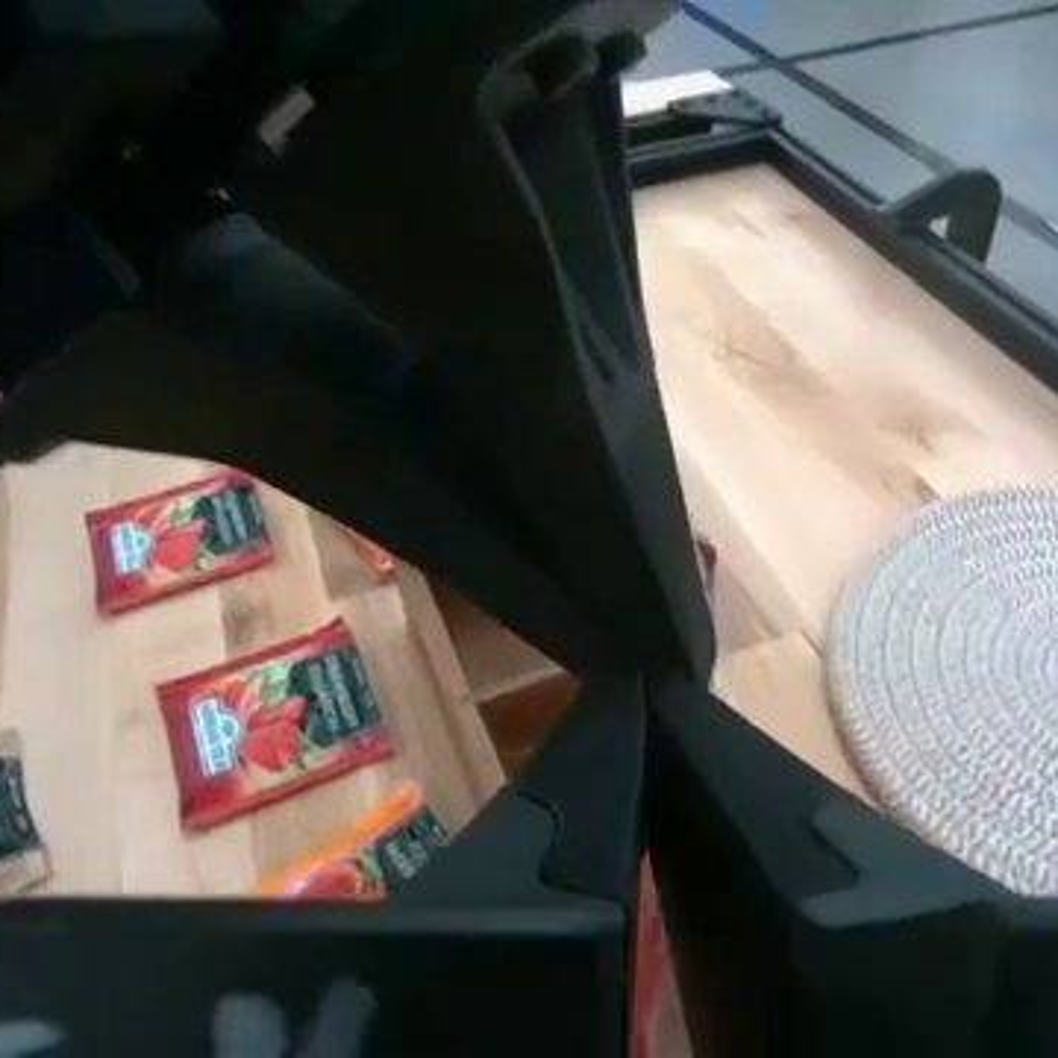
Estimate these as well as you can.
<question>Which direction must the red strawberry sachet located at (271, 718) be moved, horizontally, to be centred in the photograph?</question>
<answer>Right.</answer>
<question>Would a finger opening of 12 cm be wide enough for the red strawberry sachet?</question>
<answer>Yes.</answer>
